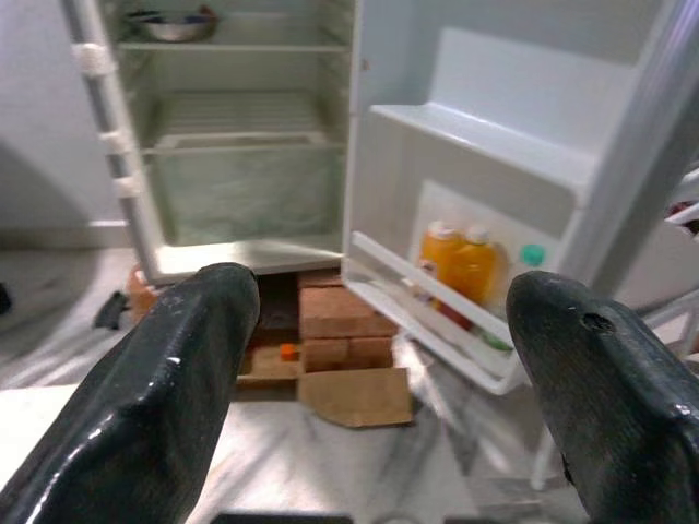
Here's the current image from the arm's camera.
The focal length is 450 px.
I want to know how far the surface at column 528, row 292 is from the surface at column 421, row 264.
[A] 620 mm [B] 1336 mm [C] 2879 mm [D] 288 mm
-> [A]
What's the distance to the surface at column 421, row 264 from the camera position?
[A] 1127 mm [B] 2853 mm [C] 1793 mm [D] 708 mm
-> [D]
Work out how far the surface at column 588, row 305 is from the camera's viewpoint.
[A] 50 mm [B] 75 mm
-> [B]
Checking: how far is the surface at column 247, row 321 from my camera right now?
[A] 157 mm [B] 262 mm [C] 57 mm [D] 95 mm
-> [D]
is the camera less than 370 mm away from the surface at column 137, row 270
[A] No [B] Yes
-> [A]
Given the surface at column 528, row 292 and the surface at column 338, row 394, return the one farther from the camera.
[A] the surface at column 528, row 292 [B] the surface at column 338, row 394
-> [B]
What's the camera depth reading for the surface at column 345, row 350?
[A] 1737 mm [B] 919 mm
-> [B]
